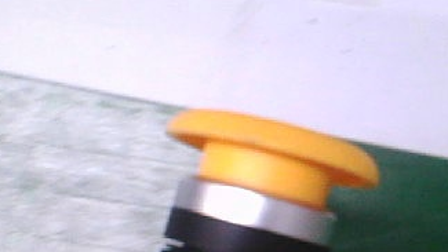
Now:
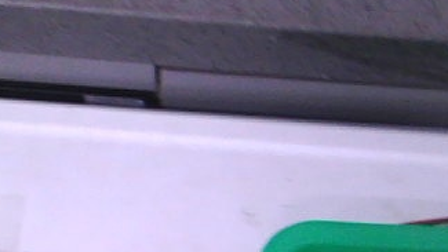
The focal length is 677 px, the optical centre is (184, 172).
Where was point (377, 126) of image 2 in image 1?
out of view
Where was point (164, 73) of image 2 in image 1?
out of view
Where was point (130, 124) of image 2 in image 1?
out of view
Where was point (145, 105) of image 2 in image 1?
out of view
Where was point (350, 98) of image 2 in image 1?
out of view
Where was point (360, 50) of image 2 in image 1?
out of view
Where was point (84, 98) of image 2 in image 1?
out of view
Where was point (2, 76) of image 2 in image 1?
out of view
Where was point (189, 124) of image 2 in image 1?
out of view
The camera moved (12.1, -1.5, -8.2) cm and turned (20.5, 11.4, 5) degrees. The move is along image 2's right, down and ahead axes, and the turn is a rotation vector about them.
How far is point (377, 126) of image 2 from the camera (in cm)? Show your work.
Same point in image 1: out of view, so can't triangulate
Depth by eye ≈ 44.5 cm
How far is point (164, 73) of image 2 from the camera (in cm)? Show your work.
Same point in image 1: out of view, so can't triangulate
Depth by eye ≈ 42.5 cm
